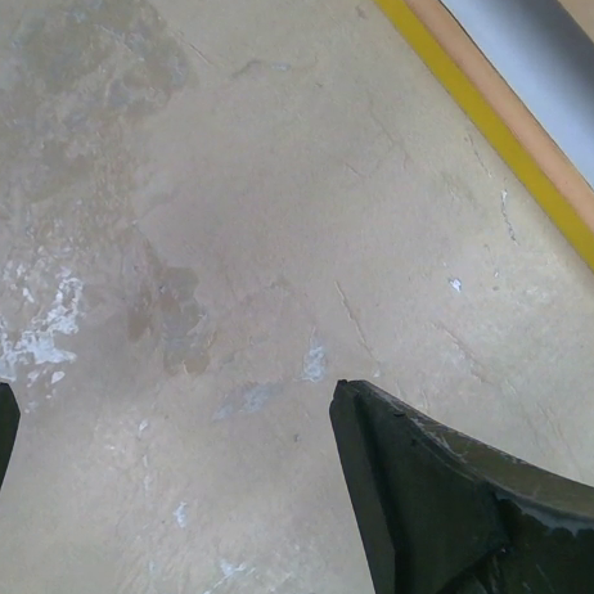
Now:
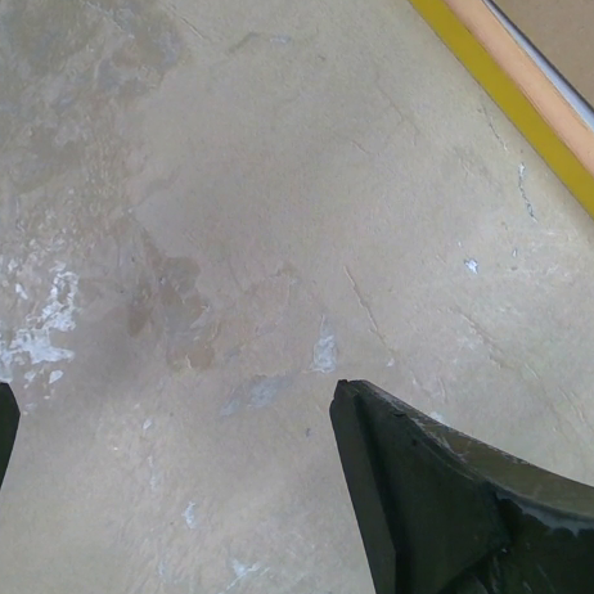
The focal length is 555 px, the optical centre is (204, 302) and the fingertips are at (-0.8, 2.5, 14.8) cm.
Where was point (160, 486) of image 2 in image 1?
[153, 486]
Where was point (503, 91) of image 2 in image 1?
[488, 123]
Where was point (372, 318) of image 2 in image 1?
[360, 331]
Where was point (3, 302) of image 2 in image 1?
[10, 305]
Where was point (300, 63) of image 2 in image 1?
[298, 89]
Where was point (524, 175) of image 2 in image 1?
[506, 201]
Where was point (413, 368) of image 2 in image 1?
[398, 380]
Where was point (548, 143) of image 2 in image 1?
[529, 172]
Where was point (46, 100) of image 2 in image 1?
[59, 116]
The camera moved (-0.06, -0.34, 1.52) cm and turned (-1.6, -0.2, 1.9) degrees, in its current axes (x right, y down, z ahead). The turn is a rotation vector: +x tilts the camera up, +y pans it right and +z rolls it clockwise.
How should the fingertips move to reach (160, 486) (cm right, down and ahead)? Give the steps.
Match in image 1: (153, 486)
Lens distortion: small
Corrected for the turn = (153, 486) rotated by (1.6, 0.2, -1.9) degrees = (161, 470)
Disparity in y = 470 − 486 = -16 px
Pixels from centre = 470 − 302 = 168 px
Depth = (focal length × move down − pixels from centre × move ahead) / disparity = (555 × (-0.34) − 168 × 1.52) / (-16) = (-188.7 − 255.36) / (-16) = -444.06 / (-16) = 27.8 cm
Right of the camera = (x − centre x) × depth / focal length = (160 − 204) × 27.8 / 555 = -2.2 cm
Down from the camera = (y − centre y) × depth / focal length = (486 − 302) × 27.8 / 555 = 9.2 cm
Offset = (right, down, depth) − fingertips = (-2.2, 9.2, 27.8) − (-0.8, 2.5, 14.8) = (-1.4, 6.7, 13.0) cm
Is that point where the fingertips would close? no
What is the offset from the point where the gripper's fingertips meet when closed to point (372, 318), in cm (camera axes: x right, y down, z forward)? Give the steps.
Match in image 1: (360, 331)
Lens distortion: small
Corrected for the turn = (360, 331) rotated by (1.6, 0.2, -1.9) degrees = (363, 310)
Disparity in x = 363 − 372 = -9 px, too small to triangulate
Depth by eye ≈ 27.9 cm
Right of the camera = (x − centre x) × depth / focal length = (372 − 204) × 27.9 / 555 = 8.4 cm
Down from the camera = (y − centre y) × depth / focal length = (318 − 302) × 27.9 / 555 = 0.8 cm
Offset = (right, down, depth) − fingertips = (8.4, 0.8, 27.9) − (-0.8, 2.5, 14.8) = (9.2, -1.7, 13.1) cm
Is that point where the fingertips would close? no
